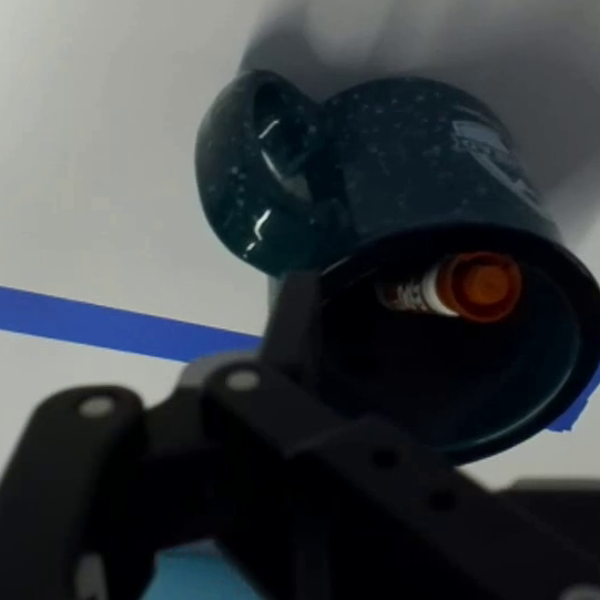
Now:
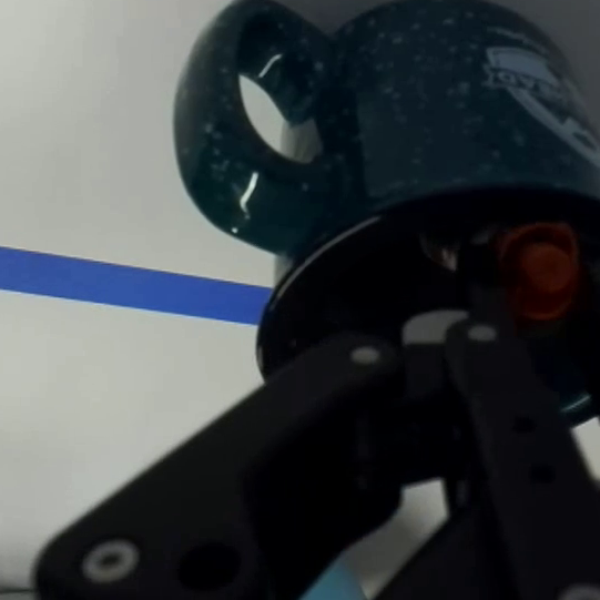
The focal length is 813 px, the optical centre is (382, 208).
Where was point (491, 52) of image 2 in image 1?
[456, 124]
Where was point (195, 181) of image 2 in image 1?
[217, 213]
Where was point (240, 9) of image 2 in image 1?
[252, 78]
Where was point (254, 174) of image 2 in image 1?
[268, 210]
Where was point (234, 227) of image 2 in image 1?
[245, 253]
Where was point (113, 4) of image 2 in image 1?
[134, 70]
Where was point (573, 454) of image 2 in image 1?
on the gripper
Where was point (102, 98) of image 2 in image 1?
[112, 151]
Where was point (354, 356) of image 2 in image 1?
on the gripper
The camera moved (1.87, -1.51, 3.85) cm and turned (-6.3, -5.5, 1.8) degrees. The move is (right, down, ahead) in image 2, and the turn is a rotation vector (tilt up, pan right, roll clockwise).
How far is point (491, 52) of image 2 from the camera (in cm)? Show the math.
Match in image 1: (456, 124)
Lens distortion: small
Corrected for the turn = (456, 124) rotated by (6.3, 5.5, -1.8) degrees = (534, 27)
Disparity in x = 534 − 491 = 43 px
Pixels from centre = 534 − 382 = 152 px
Depth = (focal length × move right − pixels from centre × move ahead) / disparity = (813 × 1.87 − 152 × 3.85) / 43 = (1520.31 − 585.2) / 43 = 935.11 / 43 = 21.7 cm
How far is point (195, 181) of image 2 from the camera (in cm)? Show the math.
Match in image 1: (217, 213)
Lens distortion: small
Corrected for the turn = (217, 213) rotated by (6.3, 5.5, -1.8) degrees = (295, 128)
Disparity in x = 295 − 195 = 100 px
Pixels from centre = 295 − 382 = -87 px
Depth = (focal length × move right − pixels from centre × move ahead) / disparity = (813 × 1.87 − (-87) × 3.85) / 100 = (1520.31 − (-334.95)) / 100 = 1855.26 / 100 = 18.6 cm
